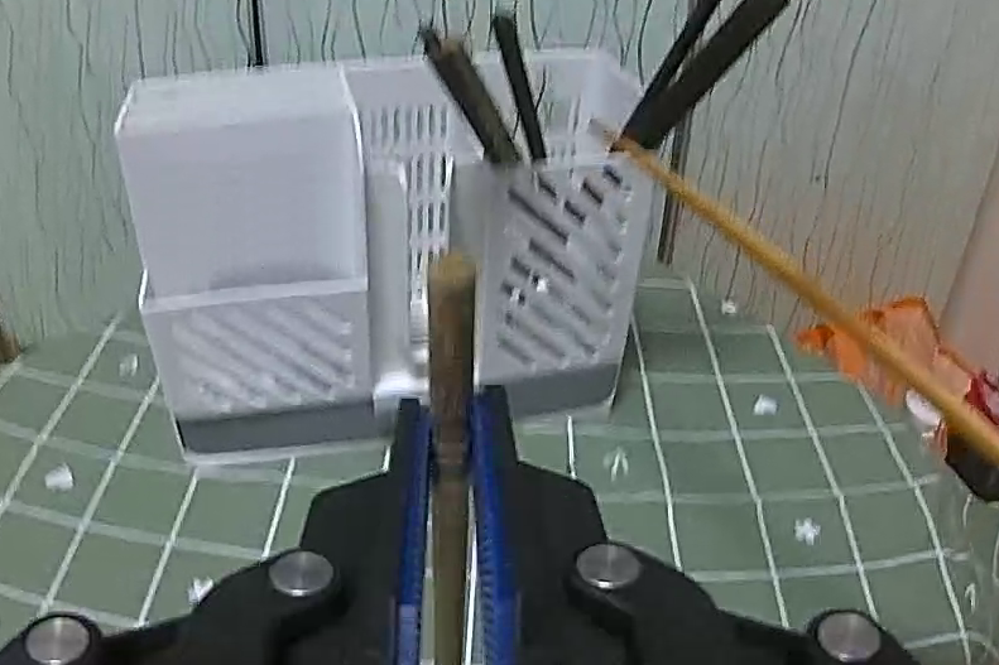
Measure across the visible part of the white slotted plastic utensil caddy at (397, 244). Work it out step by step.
Real span ≈ 24.0 cm
Opposite edges: (144, 272), (655, 216)
Span in the image = √((655 - 144)² + (272 - 216)²) = 514 px
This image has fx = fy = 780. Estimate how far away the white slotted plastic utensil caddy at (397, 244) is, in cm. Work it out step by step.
Depth = focal length × real span / span in the image = 780 × 24.0 / 514 = 36.4 cm
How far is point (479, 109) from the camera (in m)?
0.287
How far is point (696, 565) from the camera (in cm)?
33.0
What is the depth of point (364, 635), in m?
0.070
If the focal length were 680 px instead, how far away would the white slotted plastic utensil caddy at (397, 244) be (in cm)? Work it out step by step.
Depth = focal length × real span / span in the image = 680 × 24.0 / 514 = 31.8 cm
